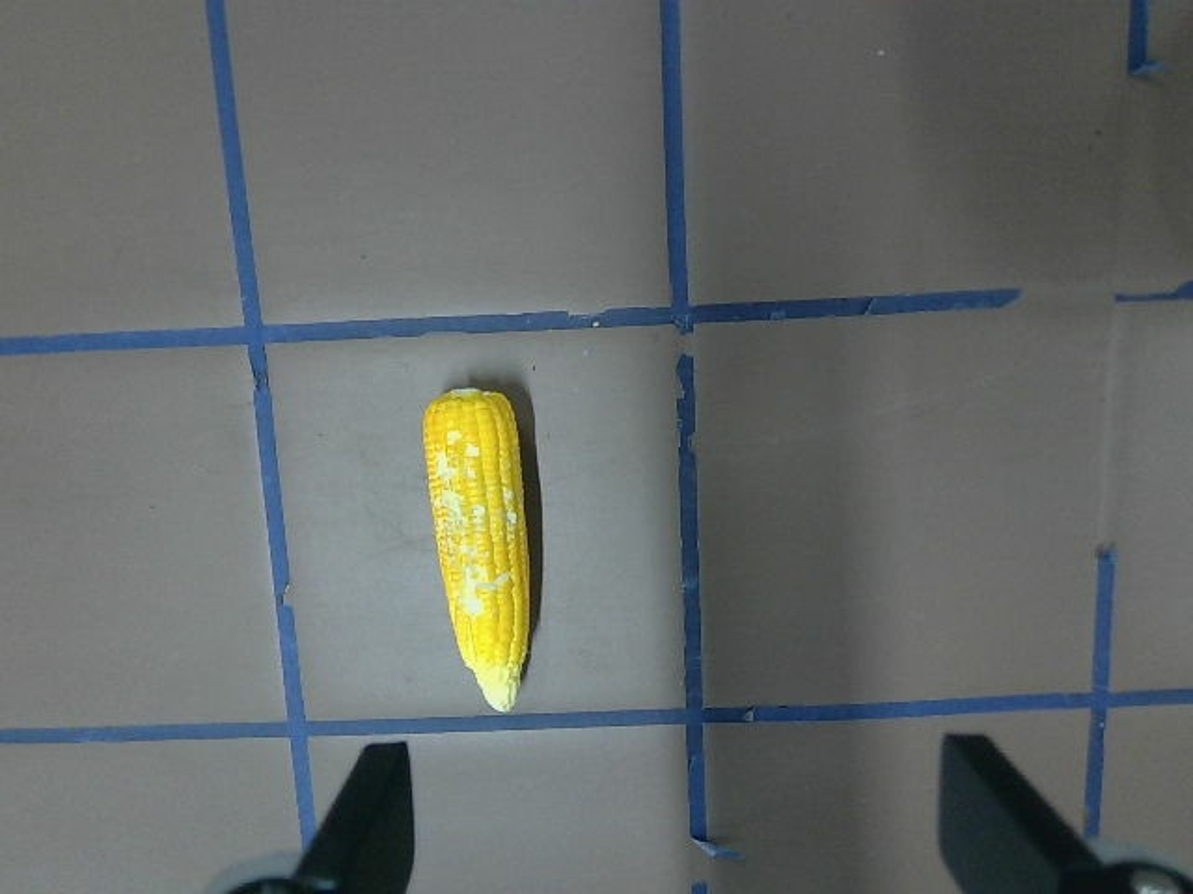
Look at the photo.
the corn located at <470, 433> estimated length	18.6 centimeters
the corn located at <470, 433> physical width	4.8 centimeters
